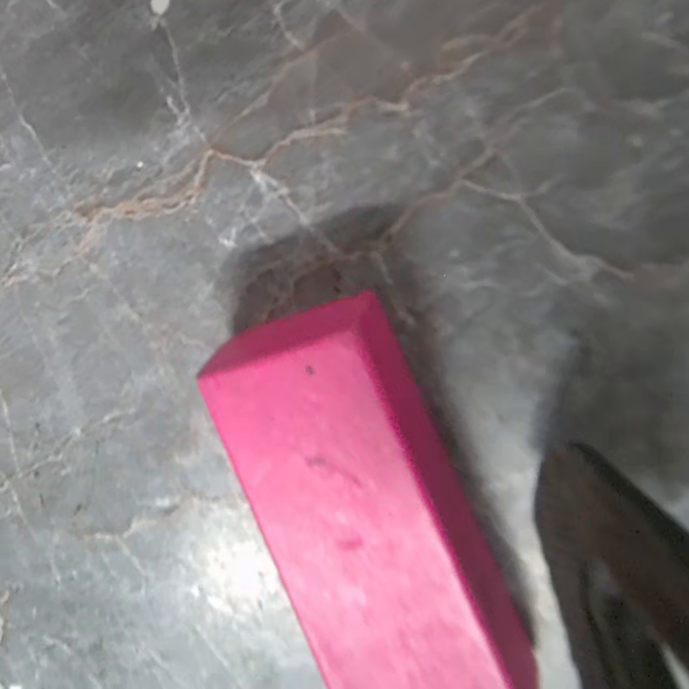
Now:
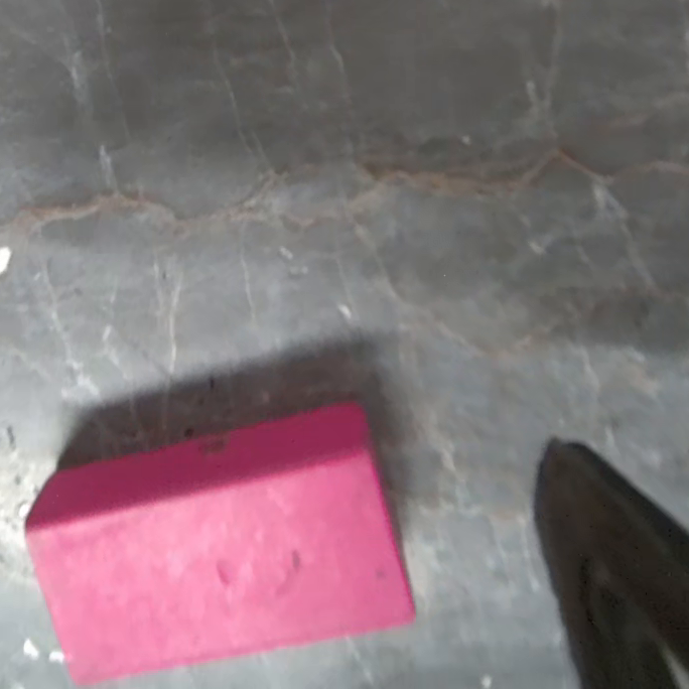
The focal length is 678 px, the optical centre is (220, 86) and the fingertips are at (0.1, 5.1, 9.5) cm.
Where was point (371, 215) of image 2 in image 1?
[96, 251]
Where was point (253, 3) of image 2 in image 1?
out of view
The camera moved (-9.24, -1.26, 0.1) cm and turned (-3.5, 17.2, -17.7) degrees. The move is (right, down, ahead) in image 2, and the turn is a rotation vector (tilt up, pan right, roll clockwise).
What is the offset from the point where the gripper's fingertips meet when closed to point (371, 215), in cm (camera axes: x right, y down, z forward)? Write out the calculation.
Match in image 1: (96, 251)
Lens distortion: small
Corrected for the turn = (96, 251) rotated by (3.5, -17.2, 17.7) degrees = (-173, 141)
Parallax in x = -173 − 371 = -544 px
Pixels from centre = -173 − 220 = -393 px
Depth = (focal length × move right − pixels from centre × move ahead) / parallax = (678 × (-9.24) − (-393) × 0.1) / (-544) = (-6264.72 − (-39.3)) / (-544) = -6225.42 / (-544) = 11.4 cm
Right of the camera ≈ 2.5 cm
Down from the camera ≈ 2.0 cm
From the fingertips = (right, down, depth) − fingertips = (2.5, 2.0, 11.4) − (0.1, 5.1, 9.5) = (2.4, -3.1, 1.9) cm
Between the fingers? no
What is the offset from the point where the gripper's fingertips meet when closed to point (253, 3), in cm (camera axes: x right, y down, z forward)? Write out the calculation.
Match in image 1: out of view, so can't triangulate
Estimated depth ≈ 11.4 cm
Right of the camera = (x − centre x) × depth / focal length = (253 − 220) × 11.4 / 678 = 0.6 cm
Down from the camera = (y − centre y) × depth / focal length = (3 − 86) × 11.4 / 678 = -1.4 cm
From the fingertips = (right, down, depth) − fingertips = (0.6, -1.4, 11.4) − (0.1, 5.1, 9.5) = (0.5, -6.5, 1.9) cm
Between the fingers? no
